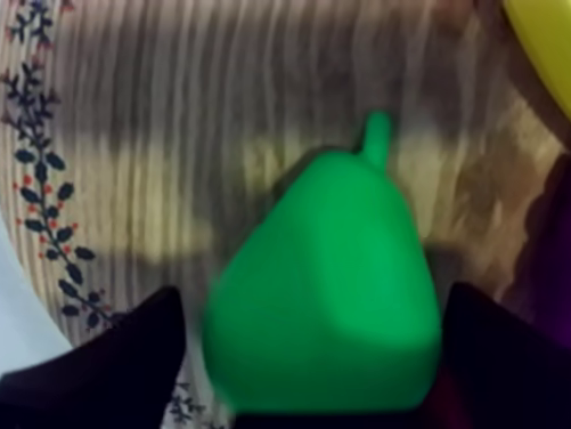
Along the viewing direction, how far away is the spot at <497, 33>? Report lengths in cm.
12.3cm
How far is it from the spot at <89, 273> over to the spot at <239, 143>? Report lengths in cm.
7.3cm
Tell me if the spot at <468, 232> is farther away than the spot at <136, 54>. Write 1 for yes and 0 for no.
1
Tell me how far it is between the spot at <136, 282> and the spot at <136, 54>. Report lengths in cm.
8.0cm
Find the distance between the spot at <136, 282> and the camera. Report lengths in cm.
15.3cm
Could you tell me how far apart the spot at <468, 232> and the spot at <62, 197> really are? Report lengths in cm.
14.5cm
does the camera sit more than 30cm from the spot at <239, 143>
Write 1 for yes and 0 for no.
0
